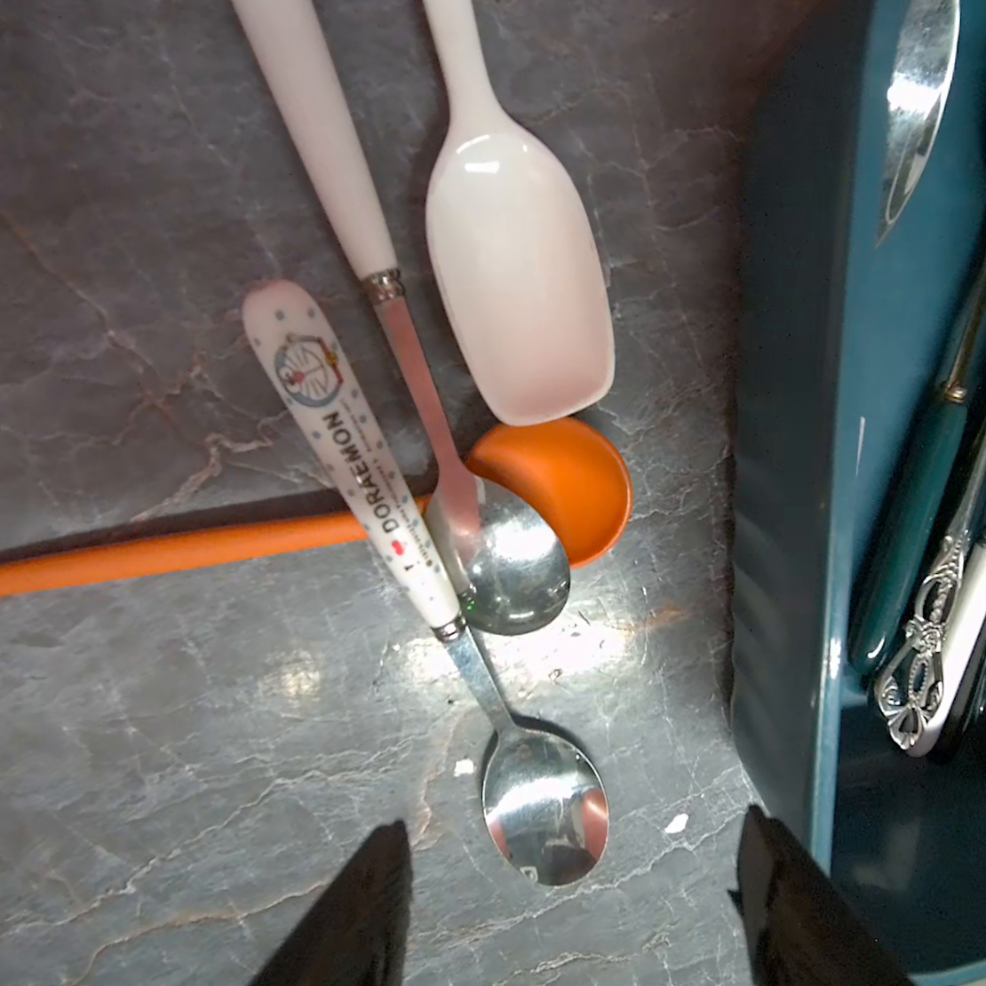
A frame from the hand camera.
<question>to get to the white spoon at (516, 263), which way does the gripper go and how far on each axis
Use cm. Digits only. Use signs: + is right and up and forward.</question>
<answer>[-1.4, 7.4, 8.7]</answer>
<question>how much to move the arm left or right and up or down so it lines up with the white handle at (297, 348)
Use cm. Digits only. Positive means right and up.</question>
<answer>[-5.7, 6.1]</answer>
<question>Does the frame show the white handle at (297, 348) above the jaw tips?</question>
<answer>yes</answer>
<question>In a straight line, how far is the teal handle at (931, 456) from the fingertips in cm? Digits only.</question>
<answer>15.3</answer>
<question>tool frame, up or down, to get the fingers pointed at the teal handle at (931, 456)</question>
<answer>up</answer>
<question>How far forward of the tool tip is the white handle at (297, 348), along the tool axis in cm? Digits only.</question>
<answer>6.0</answer>
